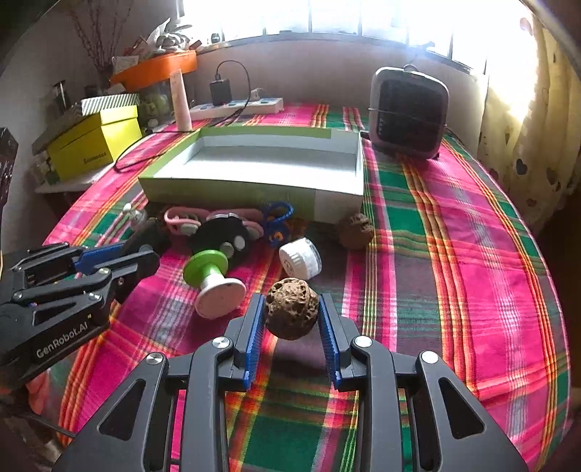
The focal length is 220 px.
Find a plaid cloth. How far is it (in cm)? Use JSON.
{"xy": [452, 277], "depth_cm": 14.8}
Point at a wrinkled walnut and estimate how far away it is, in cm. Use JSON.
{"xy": [291, 302], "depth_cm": 10.0}
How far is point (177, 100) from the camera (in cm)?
35.2
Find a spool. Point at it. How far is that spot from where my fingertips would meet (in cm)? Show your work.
Where the fingertips would meet: at (290, 304), depth ≈ 12.9 cm
Spool: at (220, 295), depth ≈ 12.3 cm
Forward = object depth − fingertip depth = 12.3 − 12.9 = -0.6 cm
Right of the fingertips ≈ -4.0 cm
Down from the fingertips ≈ -0.6 cm
Total distance = √(forward² + right² + down²) = √((-0.6)² + (-4.0)² + (-0.6)²) = 4.1 cm
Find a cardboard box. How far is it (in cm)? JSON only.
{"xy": [311, 169], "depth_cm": 25.3}
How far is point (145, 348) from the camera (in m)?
0.12
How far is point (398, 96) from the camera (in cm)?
23.0
